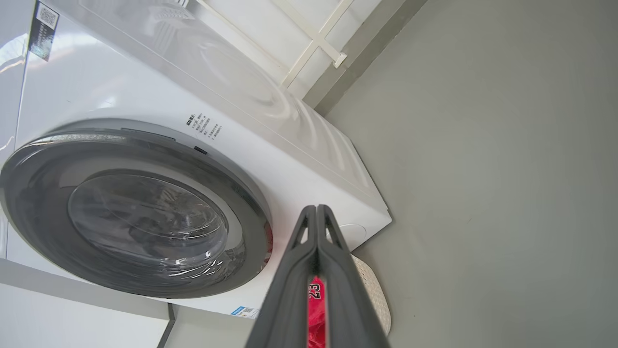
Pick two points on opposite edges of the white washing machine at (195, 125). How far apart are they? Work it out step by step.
True size ≈ 79.0 cm
Endpoints: (195, 19), (195, 307)
Size in pixels = 307 - 19 = 288 px
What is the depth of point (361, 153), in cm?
85.9
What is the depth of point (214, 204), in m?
0.450
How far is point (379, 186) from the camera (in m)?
0.717
